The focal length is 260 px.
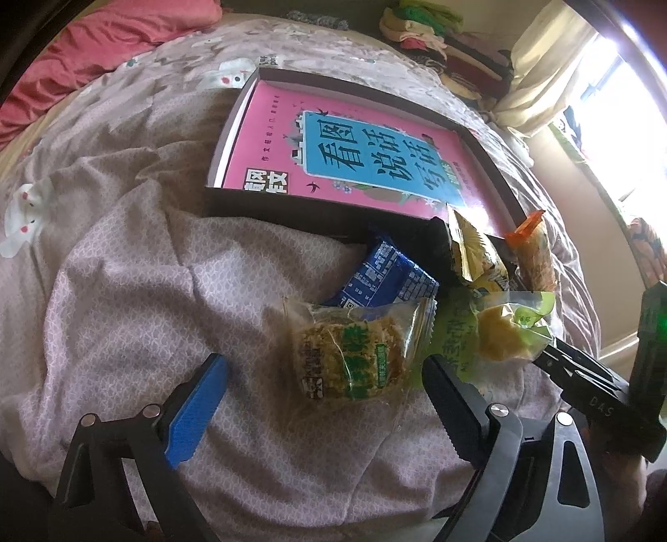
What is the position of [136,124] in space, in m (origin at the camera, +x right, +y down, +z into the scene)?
(-0.172, -0.145, 0.147)

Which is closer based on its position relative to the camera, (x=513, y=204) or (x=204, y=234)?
(x=204, y=234)

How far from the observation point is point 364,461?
0.112m

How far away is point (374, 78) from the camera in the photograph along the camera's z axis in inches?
15.98

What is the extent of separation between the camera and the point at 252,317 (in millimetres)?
116

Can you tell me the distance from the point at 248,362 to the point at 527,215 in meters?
0.417

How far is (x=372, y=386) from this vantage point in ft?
0.342

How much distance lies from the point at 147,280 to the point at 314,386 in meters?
0.088

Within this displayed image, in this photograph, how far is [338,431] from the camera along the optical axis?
0.374ft

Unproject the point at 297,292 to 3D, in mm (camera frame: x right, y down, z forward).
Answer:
(-16, 3, 137)

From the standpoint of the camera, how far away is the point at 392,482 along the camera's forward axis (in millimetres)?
109

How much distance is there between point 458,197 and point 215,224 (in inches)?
9.07

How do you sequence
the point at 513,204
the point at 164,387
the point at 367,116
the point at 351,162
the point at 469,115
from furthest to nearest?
1. the point at 469,115
2. the point at 367,116
3. the point at 513,204
4. the point at 351,162
5. the point at 164,387

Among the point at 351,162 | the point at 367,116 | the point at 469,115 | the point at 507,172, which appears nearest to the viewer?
the point at 351,162

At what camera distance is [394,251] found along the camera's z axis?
0.474 ft

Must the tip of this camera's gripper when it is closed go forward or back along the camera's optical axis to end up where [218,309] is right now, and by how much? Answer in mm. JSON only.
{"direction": "back", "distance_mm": 24}

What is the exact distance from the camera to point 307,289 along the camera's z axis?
5.49 inches

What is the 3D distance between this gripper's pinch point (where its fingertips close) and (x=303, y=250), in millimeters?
58

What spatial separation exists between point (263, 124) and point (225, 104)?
5.2cm

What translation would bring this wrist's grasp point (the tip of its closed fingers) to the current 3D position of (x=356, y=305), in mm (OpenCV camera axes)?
(15, -25, 3)

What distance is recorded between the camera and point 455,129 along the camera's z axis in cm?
29.4

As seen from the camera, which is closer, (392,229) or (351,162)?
(392,229)

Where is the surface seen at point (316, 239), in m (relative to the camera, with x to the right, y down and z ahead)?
(-0.007, -0.027, 0.148)

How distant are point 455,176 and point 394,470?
291 mm

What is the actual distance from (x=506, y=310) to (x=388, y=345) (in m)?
0.071

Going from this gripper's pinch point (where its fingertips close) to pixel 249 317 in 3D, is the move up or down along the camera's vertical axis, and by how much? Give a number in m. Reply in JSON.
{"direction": "up", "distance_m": 0.020}

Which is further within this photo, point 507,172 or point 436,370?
point 507,172
